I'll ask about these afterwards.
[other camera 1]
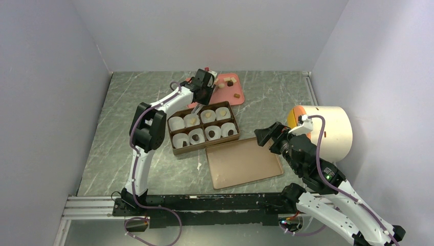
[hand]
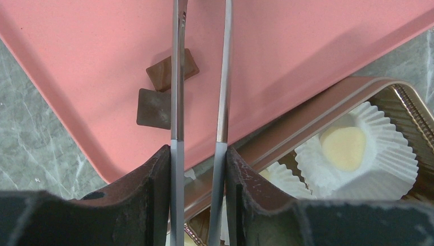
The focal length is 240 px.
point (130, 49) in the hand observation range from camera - 7.3 in
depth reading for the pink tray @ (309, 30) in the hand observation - 7.1 in
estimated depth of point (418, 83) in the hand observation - 7.4 in
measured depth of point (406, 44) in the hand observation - 7.2 in
